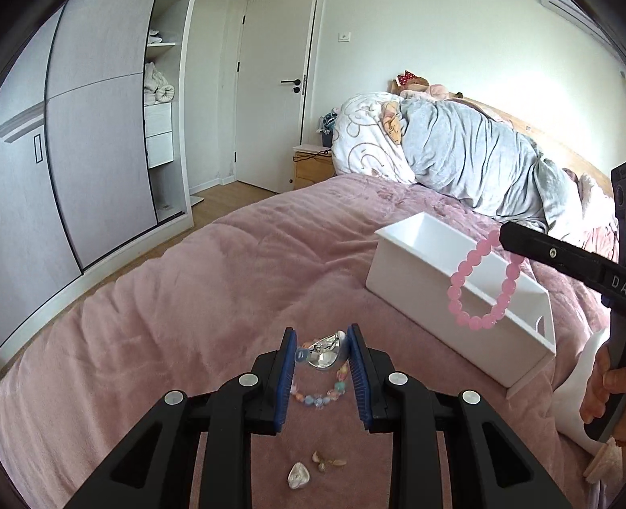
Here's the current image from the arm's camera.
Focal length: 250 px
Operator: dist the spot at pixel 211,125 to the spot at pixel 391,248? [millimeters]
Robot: Looks like 2320 millimeters.
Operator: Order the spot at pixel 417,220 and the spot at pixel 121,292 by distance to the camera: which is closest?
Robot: The spot at pixel 121,292, I think.
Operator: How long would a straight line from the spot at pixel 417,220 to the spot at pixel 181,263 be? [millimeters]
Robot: 401 millimeters or so.
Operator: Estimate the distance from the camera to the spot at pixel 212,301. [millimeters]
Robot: It's 292 millimeters away.
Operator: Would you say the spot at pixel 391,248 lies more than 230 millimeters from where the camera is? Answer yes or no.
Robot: yes
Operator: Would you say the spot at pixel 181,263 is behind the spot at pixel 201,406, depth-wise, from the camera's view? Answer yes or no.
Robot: yes
